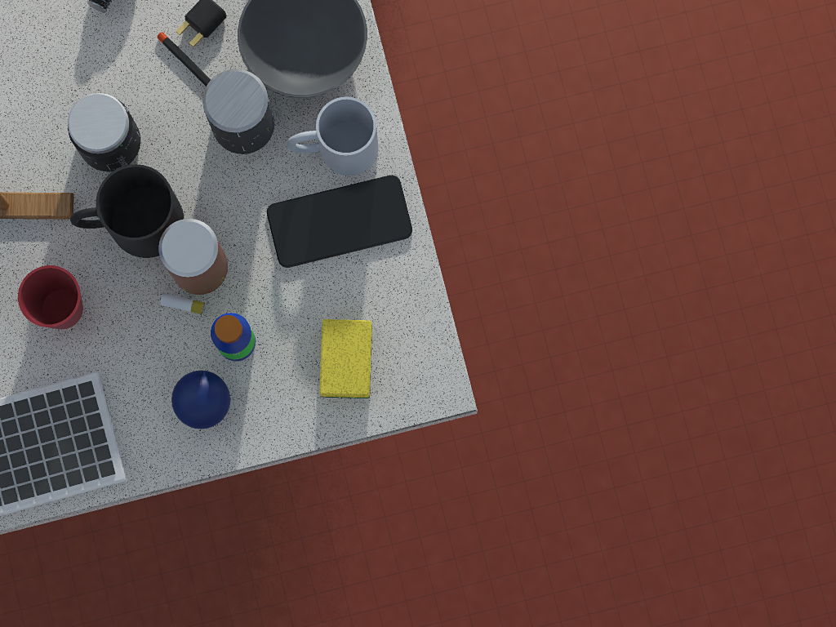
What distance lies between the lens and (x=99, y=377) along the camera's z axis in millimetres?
2389

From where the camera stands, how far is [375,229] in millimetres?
2420

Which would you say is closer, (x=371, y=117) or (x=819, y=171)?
(x=371, y=117)

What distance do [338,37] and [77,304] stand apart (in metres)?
0.446

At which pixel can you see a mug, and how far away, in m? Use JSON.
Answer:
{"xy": [133, 209], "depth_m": 2.430}

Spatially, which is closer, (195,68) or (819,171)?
(195,68)

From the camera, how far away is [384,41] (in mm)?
3436

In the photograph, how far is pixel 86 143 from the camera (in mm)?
2350

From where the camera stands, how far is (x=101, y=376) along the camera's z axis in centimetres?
240.2

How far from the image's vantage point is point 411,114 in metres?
3.415

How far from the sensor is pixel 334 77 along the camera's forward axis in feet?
8.011

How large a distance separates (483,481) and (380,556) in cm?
20.3

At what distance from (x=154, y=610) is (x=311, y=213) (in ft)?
3.547

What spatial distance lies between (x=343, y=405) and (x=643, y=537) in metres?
1.038

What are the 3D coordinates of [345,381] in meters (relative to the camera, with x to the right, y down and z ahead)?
(-0.082, 0.078, 2.374)

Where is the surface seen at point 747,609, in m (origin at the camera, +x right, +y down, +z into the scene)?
(0.519, 0.467, 3.279)

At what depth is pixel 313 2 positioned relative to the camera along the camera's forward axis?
8.073 ft
